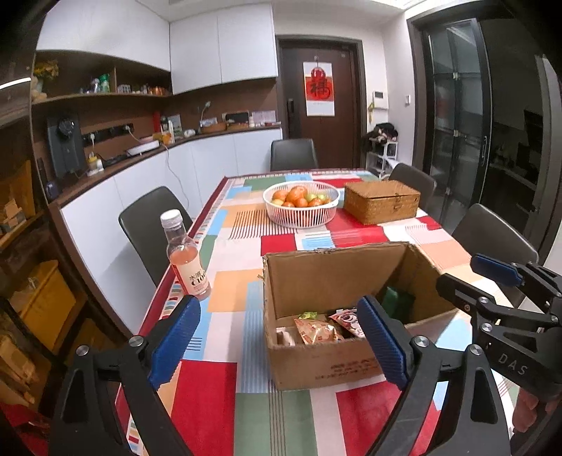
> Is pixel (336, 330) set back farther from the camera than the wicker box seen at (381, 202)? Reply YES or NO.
NO
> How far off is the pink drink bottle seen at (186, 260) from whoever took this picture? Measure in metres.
0.38 metres
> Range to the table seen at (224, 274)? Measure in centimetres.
50 centimetres
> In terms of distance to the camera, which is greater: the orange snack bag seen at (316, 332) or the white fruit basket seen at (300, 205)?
the white fruit basket
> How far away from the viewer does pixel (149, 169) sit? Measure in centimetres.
116 centimetres
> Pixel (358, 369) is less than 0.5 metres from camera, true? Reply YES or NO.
YES
